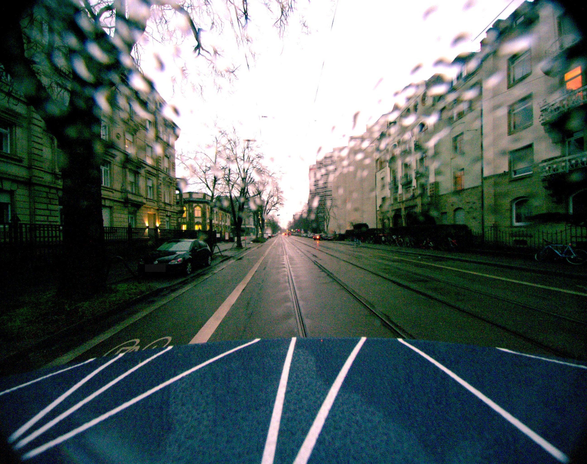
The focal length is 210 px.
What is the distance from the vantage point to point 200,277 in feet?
28.5

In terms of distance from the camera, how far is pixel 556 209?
1276 centimetres

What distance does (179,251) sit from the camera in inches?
392

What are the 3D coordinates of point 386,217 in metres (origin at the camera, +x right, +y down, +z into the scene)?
(14.26, -2.63, 31.91)

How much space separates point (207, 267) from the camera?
1072 cm

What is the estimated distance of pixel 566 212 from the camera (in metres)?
12.4

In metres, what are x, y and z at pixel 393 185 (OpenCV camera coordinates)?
(14.94, -7.46, 31.34)

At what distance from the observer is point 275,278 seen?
25.6 feet

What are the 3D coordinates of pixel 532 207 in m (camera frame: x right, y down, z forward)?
(17.17, -1.97, 14.91)

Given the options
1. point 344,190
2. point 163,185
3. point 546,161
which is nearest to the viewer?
point 546,161

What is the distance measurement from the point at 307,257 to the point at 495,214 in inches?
621

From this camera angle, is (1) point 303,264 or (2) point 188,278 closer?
(2) point 188,278

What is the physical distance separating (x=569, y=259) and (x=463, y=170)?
1501 cm

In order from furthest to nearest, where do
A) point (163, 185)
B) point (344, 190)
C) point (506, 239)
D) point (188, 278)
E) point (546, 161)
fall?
point (344, 190), point (163, 185), point (506, 239), point (546, 161), point (188, 278)

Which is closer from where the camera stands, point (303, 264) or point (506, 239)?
point (303, 264)

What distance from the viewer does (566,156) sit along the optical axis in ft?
40.7

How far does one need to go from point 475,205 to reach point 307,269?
1864cm

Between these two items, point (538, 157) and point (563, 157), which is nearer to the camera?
point (563, 157)

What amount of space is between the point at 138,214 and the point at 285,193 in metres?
32.3

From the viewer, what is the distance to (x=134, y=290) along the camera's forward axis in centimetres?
597

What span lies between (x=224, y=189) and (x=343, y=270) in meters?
13.8

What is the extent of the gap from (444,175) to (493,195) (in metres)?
6.06

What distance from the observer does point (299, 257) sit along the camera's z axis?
13.7m
